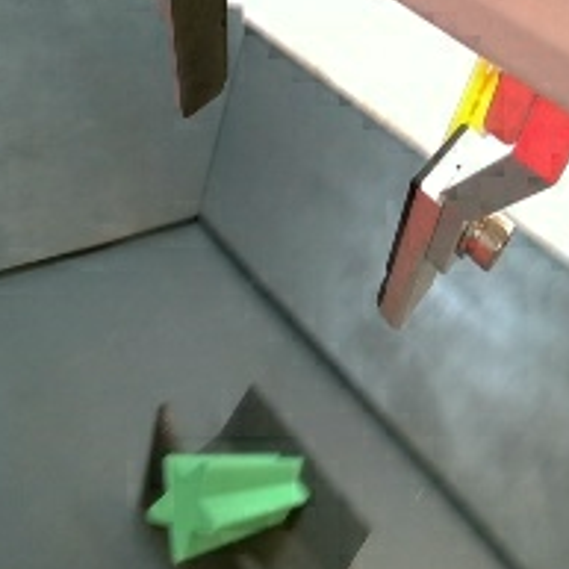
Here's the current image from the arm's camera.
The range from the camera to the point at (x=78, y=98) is 18 inches.
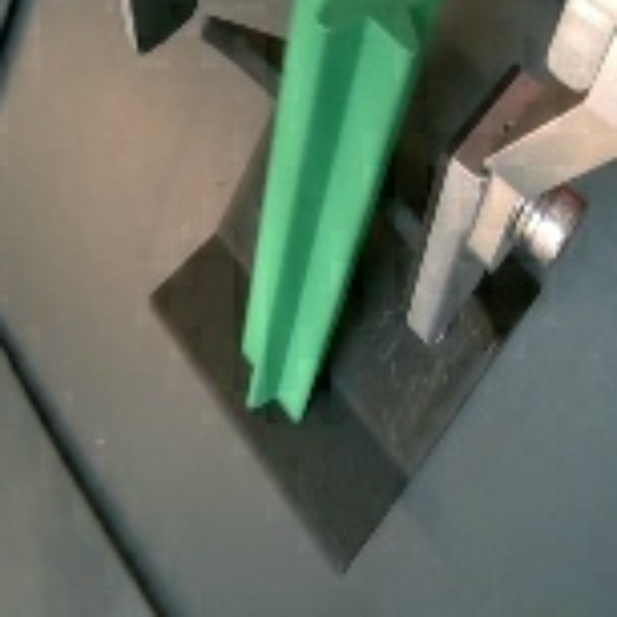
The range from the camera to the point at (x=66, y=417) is 14 inches.
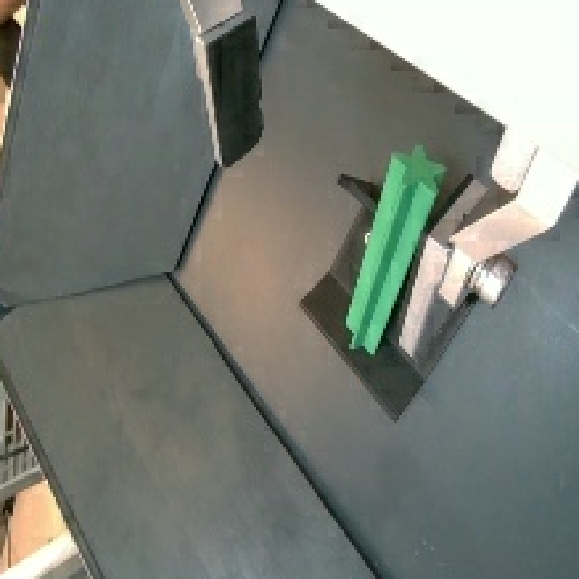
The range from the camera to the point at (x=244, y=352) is 19 inches.
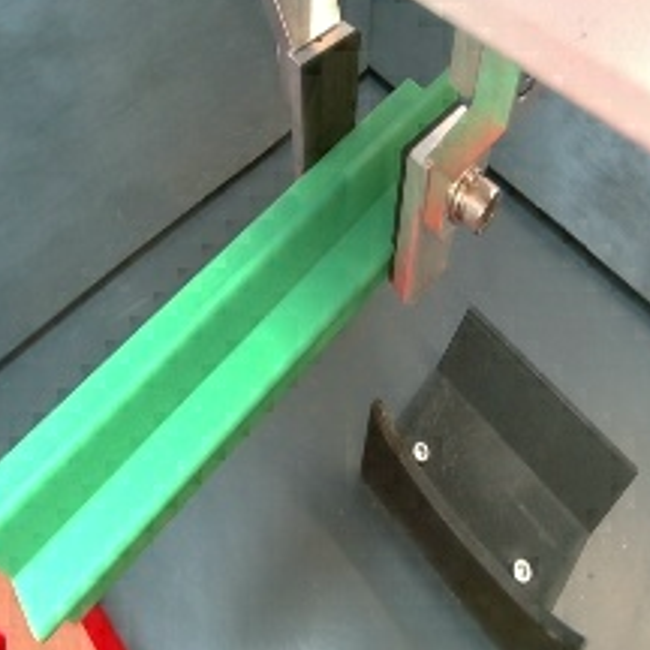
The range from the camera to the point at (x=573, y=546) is 11 inches.
